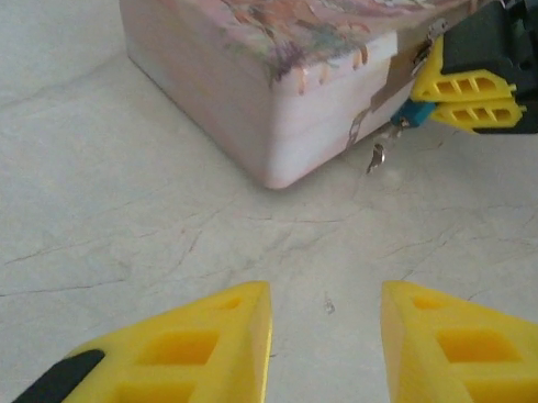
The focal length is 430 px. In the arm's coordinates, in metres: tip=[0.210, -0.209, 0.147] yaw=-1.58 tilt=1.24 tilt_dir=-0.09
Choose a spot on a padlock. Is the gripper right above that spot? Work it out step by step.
Padlock: pixel (416, 116)
Going straight down, the gripper lands: below the picture
Gap right in the picture ≈ 0.073 m
Gap up in the picture ≈ 0.149 m
Picture right, in the arm's axes = (cos(yaw), sin(yaw)) = (cos(-1.58), sin(-1.58)) = (-0.009, -1.000)
Picture up, in the arm's axes = (-sin(yaw), cos(yaw)) = (1.000, -0.009)
Move = gap right × picture right + gap up × picture up = 0.073 × (-0.009, -1.000) + 0.149 × (1.000, -0.009) = (0.148, -0.074) m
Goal = tip + move = (0.210, -0.209) + (0.148, -0.074) = (0.358, -0.283) m
Length of the move = √(0.148² + (-0.074)²) = 0.165 m
Lined up (within 0.02 m)? 0.165 ≥ 0.02, so no
